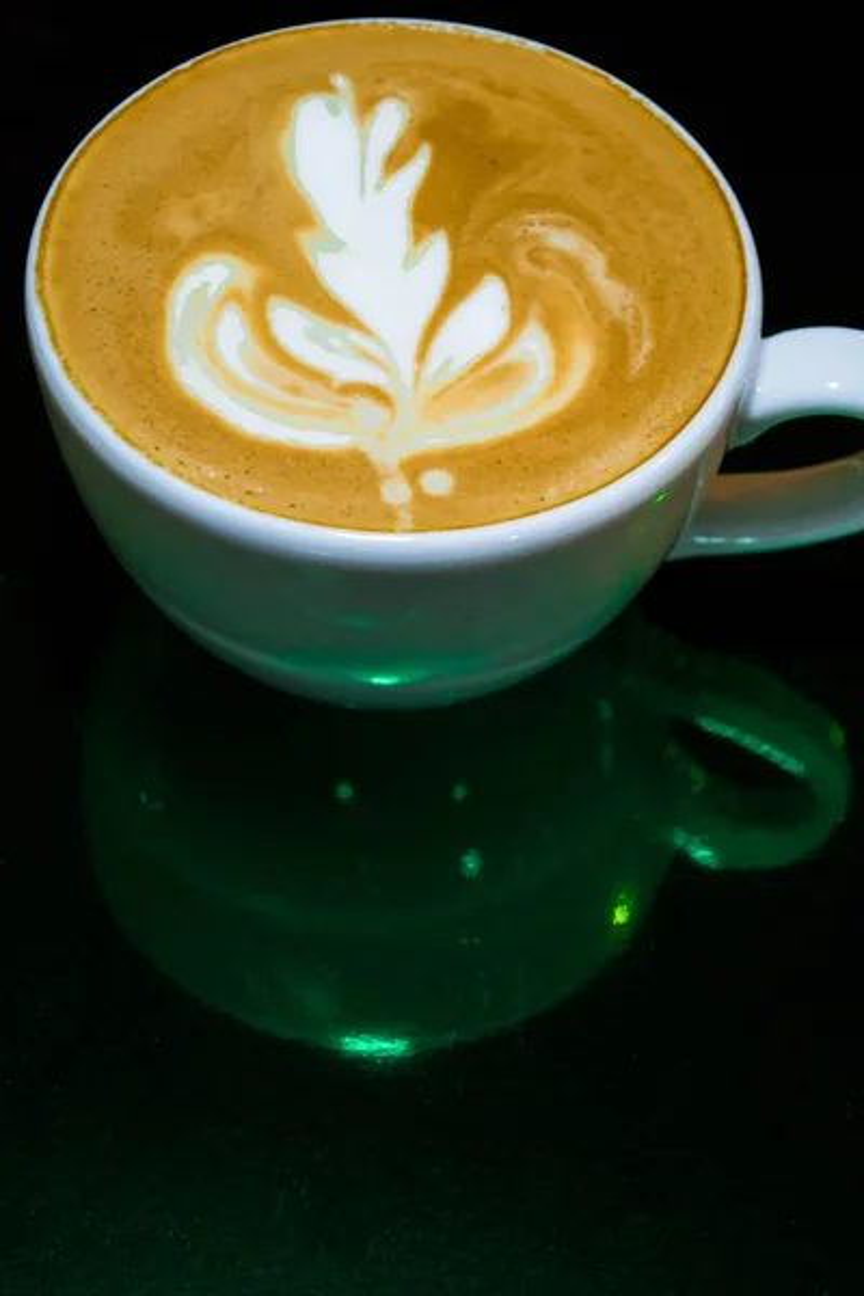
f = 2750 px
Find the depth of the point at (277, 437).
The point at (277, 437) has a depth from the camera of 0.390 metres.
Along the optical axis, what's the offset from the cup rim located at (400, 543) to the point at (595, 849)?
The additional distance from the camera to the point at (595, 849), beyond the cup rim located at (400, 543), is 0.070 metres.
Give me the range from the camera to the point at (139, 292).
Relative to the camera, the point at (139, 292) sits at a depth of 0.404 metres.
What's the z-distance of the point at (541, 891) from the camera?
The z-distance from the camera to the point at (541, 891) is 0.434 metres.
What's the length of the vector from the cup rim located at (400, 543) to the point at (541, 891)?
The straight-line distance between the cup rim located at (400, 543) and the point at (541, 891) is 0.085 metres.
